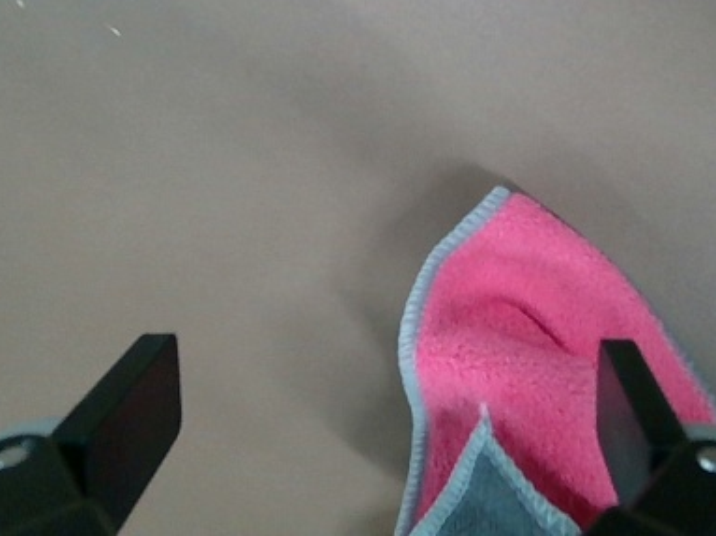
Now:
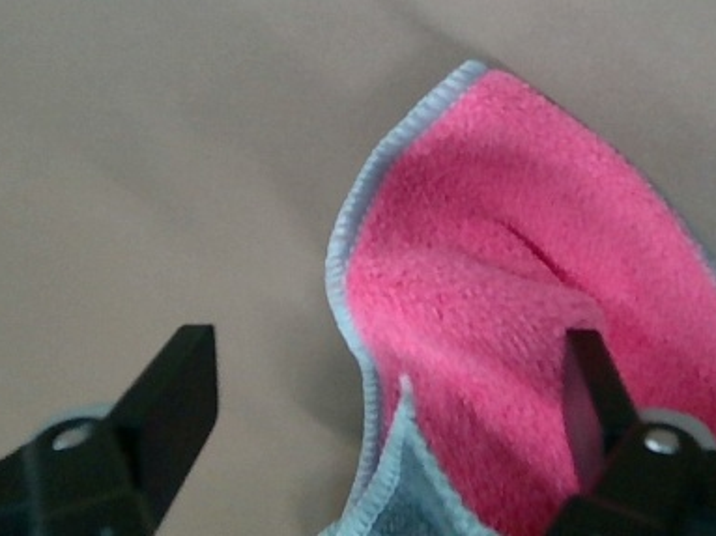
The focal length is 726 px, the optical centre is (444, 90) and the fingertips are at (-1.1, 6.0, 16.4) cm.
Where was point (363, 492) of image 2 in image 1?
[429, 504]
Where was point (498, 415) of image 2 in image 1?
[524, 450]
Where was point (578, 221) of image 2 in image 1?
[573, 304]
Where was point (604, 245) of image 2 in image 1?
[592, 322]
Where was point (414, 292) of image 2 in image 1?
[468, 361]
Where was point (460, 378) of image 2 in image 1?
[497, 424]
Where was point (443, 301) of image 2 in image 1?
[490, 367]
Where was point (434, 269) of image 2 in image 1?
[481, 343]
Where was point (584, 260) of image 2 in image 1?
[576, 333]
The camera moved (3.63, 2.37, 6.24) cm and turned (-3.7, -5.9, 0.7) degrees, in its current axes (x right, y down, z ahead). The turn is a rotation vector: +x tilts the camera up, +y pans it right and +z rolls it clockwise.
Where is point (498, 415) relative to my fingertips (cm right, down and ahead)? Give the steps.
In image 1: (524, 450)
Lens distortion: small
With the camera's turn undone = (524, 450) rotated by (3.7, 5.9, -0.7) degrees = (601, 397)
Shift in x = 601 - 498 = 103 px
Pixels from centre = 601 - 444 = 157 px
Depth = (focal length * move right - pixels from centre * move ahead) / shift = (726 * 3.63 - 157 * 6.24) / 103 = (2635.38 - 979.68) / 103 = 1655.7 / 103 = 16.1 cm
Right of the camera = (x - centre x) * depth / focal length = (498 - 444) * 16.1 / 726 = 1.2 cm
Down from the camera = (y - centre y) * depth / focal length = (415 - 90) * 16.1 / 726 = 7.2 cm
Offset = (right, down, depth) - fingertips = (1.2, 7.2, 16.1) - (-1.1, 6.0, 16.4) = (2.3, 1.2, -0.3) cm
Between the fingers? maybe
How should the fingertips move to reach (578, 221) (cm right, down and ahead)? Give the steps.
In image 1: (573, 304)
Lens distortion: small
With the camera's turn undone = (573, 304) rotated by (3.7, 5.9, -0.7) degrees = (651, 256)
Shift in x = 651 - 578 = 73 px
Pixels from centre = 651 - 444 = 207 px
Depth = (focal length * move right - pixels from centre * move ahead) / shift = (726 * 3.63 - 207 * 6.24) / 73 = (2635.38 - 1291.68) / 73 = 1343.7 / 73 = 18.4 cm
Right of the camera = (x - centre x) * depth / focal length = (578 - 444) * 18.4 / 726 = 3.4 cm
Down from the camera = (y - centre y) * depth / focal length = (221 - 90) * 18.4 / 726 = 3.3 cm
Offset = (right, down, depth) - fingertips = (3.4, 3.3, 18.4) - (-1.1, 6.0, 16.4) = (4.5, -2.7, 2.0) cm
Between the fingers? no
